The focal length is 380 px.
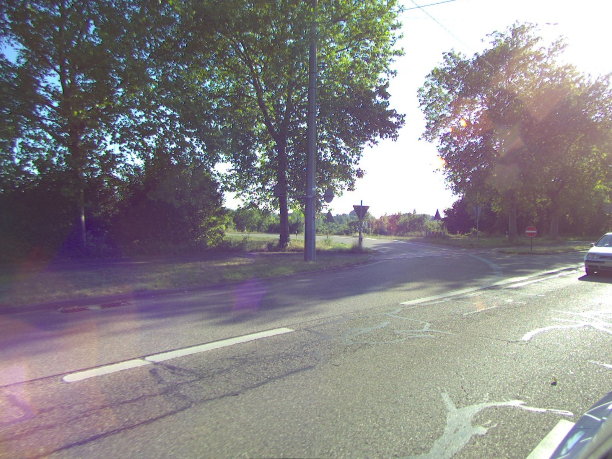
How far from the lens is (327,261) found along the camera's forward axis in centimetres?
1594

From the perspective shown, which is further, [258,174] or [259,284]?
[258,174]

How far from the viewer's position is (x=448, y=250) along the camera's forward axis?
24454mm

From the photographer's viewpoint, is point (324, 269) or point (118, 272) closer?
point (118, 272)

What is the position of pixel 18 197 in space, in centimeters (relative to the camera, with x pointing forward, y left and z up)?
(1455, 1137, 122)

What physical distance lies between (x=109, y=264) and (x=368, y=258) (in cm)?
1187

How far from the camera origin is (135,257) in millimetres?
15773

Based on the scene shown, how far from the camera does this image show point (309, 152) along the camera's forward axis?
1665cm

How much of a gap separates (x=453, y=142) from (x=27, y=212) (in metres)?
33.0

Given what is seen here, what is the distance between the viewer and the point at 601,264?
12.6 metres

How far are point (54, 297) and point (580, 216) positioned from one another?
256ft

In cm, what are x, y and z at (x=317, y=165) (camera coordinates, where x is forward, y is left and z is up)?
(1946, -56, 314)

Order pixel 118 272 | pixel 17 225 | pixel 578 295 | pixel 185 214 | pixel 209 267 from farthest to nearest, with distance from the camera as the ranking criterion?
1. pixel 185 214
2. pixel 17 225
3. pixel 209 267
4. pixel 118 272
5. pixel 578 295

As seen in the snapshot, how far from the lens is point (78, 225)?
14936mm

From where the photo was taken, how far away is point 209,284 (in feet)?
30.9

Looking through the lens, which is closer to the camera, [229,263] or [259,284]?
[259,284]

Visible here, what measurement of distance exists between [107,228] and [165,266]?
780cm

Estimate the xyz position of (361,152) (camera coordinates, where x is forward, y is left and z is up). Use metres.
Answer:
(24.42, -3.55, 4.76)

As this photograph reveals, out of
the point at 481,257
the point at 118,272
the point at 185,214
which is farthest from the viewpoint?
the point at 185,214

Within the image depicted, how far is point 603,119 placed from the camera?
115 feet

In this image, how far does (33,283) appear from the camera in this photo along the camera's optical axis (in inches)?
329

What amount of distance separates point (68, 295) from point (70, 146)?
7.32m

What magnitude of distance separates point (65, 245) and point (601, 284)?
1769 centimetres
